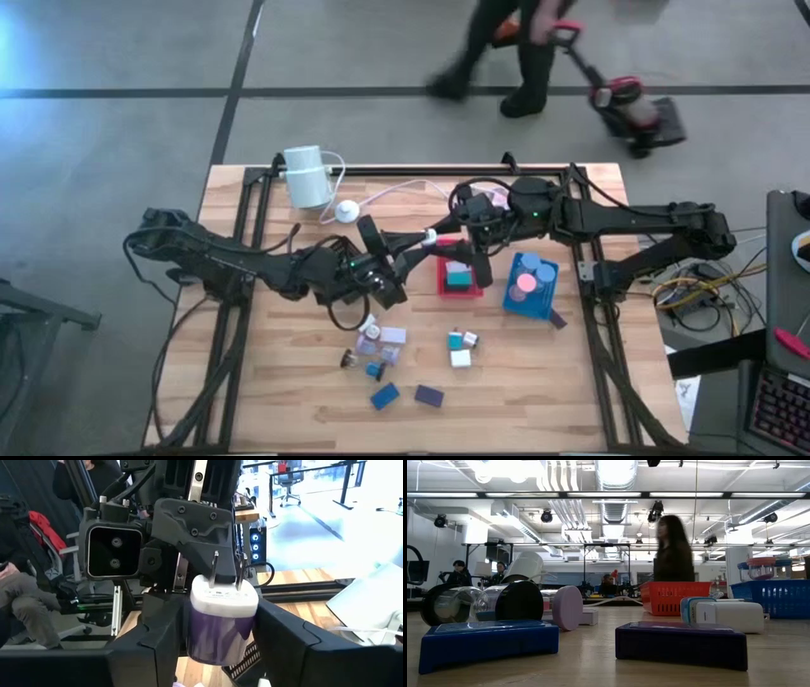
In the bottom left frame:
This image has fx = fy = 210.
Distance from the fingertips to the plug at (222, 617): 0.021 metres.
